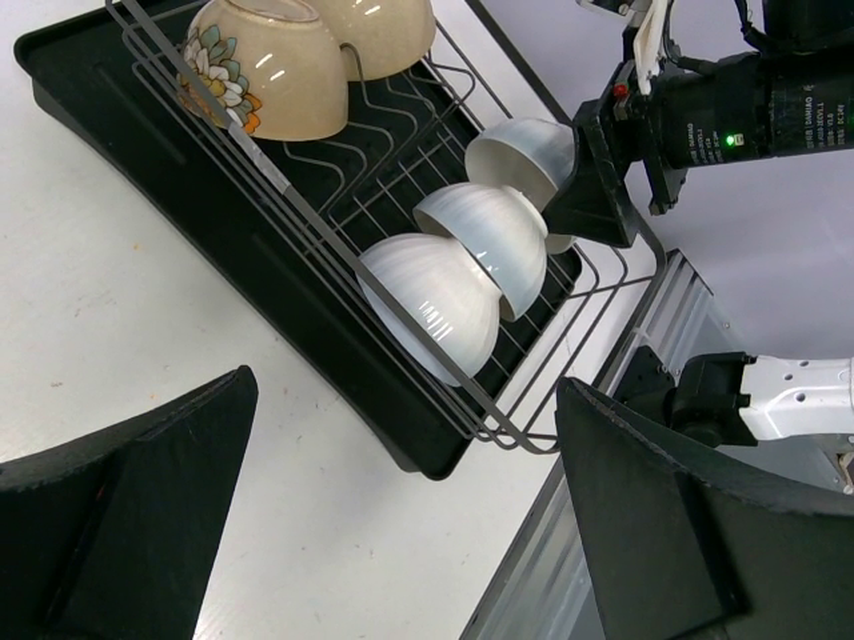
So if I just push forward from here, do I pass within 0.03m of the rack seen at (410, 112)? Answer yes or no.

no

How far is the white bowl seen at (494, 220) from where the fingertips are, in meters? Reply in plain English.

Distance from the fingertips to the white bowl seen at (494, 220): 0.230m.

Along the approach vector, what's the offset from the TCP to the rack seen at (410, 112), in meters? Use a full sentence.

Along where the gripper points, the separation between its tips and the rack seen at (410, 112) is 0.298m.

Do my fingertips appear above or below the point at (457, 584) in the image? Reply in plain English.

The fingertips appear above the point at (457, 584) in the image.

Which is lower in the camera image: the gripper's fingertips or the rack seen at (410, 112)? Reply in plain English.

The gripper's fingertips are lower in the camera image.

